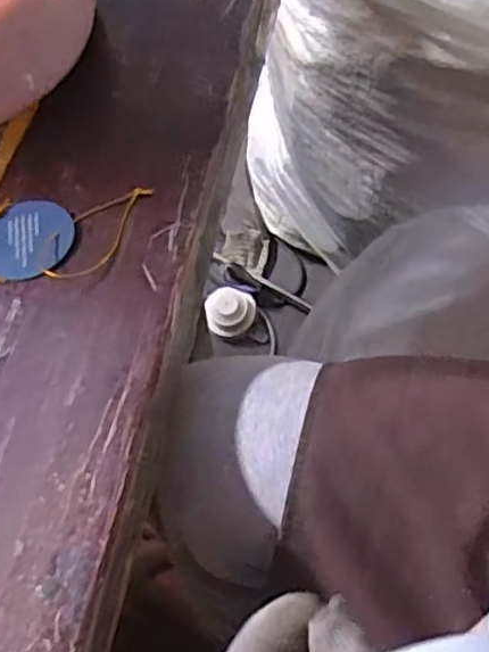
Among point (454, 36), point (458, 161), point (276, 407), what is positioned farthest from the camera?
point (458, 161)

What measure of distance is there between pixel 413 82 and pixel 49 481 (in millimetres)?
461

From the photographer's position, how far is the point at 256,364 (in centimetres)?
43.0

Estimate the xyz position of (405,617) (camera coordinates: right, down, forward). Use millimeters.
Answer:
(83, 150, 375)

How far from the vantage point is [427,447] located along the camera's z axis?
0.371 metres

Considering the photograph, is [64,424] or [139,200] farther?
[139,200]

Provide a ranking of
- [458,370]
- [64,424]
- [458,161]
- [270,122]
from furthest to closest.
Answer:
[270,122], [458,161], [458,370], [64,424]

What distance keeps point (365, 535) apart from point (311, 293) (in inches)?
33.49

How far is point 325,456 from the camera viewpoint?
371 millimetres

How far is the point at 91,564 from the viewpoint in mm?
314

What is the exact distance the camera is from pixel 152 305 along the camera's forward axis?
0.368 metres

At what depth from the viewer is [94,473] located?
33.2cm

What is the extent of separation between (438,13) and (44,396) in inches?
15.57

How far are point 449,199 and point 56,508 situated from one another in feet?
1.821

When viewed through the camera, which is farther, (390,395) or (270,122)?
(270,122)

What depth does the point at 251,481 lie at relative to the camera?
0.377 metres

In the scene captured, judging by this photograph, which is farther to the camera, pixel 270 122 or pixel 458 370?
pixel 270 122

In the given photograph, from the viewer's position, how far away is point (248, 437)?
0.377 m

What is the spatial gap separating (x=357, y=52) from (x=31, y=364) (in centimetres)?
42.7

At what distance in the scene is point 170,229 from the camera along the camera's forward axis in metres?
0.389

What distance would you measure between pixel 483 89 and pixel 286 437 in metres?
0.386

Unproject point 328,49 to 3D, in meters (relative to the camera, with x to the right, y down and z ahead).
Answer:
(0.076, -0.253, 0.654)

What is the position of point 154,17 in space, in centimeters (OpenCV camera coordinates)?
(-6.0, -20.3, 46.6)
